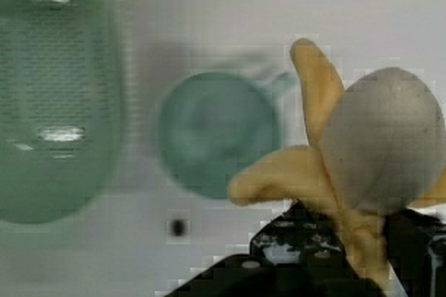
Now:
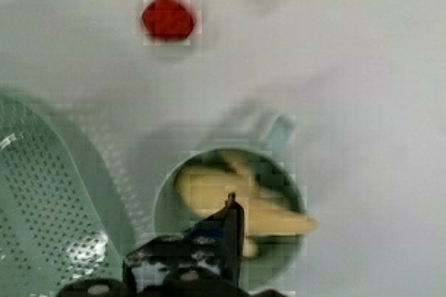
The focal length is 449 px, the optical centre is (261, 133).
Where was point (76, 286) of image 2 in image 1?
on the gripper
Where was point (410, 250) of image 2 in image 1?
hidden
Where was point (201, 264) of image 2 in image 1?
on the gripper
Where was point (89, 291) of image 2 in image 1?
on the gripper
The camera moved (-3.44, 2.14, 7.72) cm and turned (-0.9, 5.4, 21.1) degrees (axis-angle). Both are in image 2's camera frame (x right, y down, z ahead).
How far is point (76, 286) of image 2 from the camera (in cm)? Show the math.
In image 1: it moves with the camera, so can't triangulate
Depth ≈ 9.7 cm
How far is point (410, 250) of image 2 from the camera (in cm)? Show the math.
In image 1: hidden, so can't triangulate
Depth ≈ 38.6 cm
